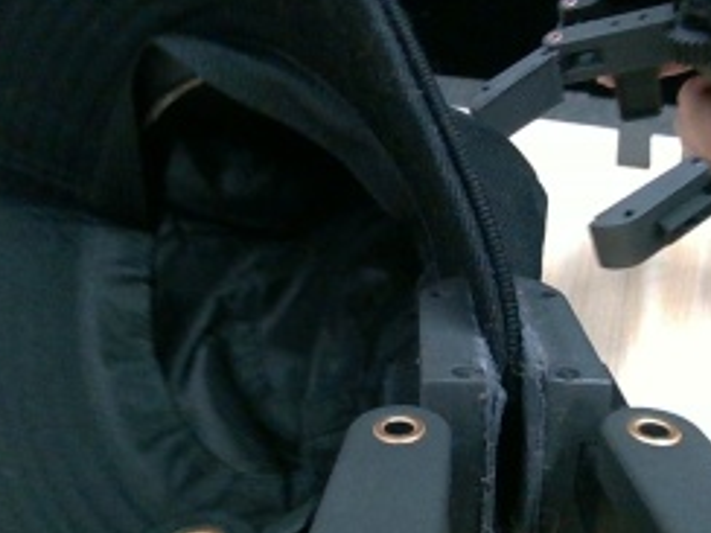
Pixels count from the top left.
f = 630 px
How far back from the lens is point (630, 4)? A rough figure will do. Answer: 25 centimetres
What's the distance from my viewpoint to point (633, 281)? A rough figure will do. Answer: 32 centimetres
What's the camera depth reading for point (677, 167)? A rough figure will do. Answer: 19 centimetres
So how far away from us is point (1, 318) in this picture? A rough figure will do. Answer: 20 centimetres
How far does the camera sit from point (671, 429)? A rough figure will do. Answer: 6 centimetres
